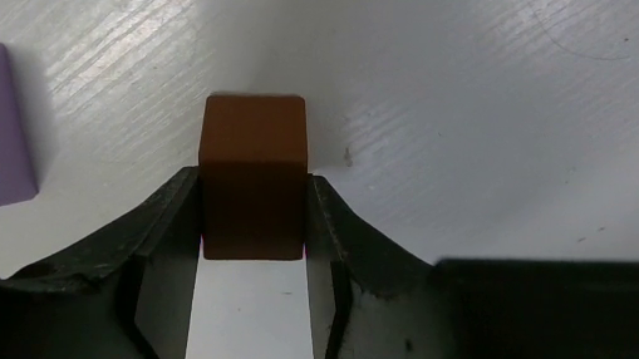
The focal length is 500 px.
Input: open gripper how much for the brown cube at x=255, y=140?
A: 59mm B: 29mm
Output: B
Input: Sanity check: how long is the brown cube at x=255, y=140 really?
A: 20mm B: 75mm C: 31mm D: 48mm
Output: D
Input: Find the depth of the brown cube at x=255, y=140.
A: 286mm B: 64mm C: 136mm D: 603mm
Output: C
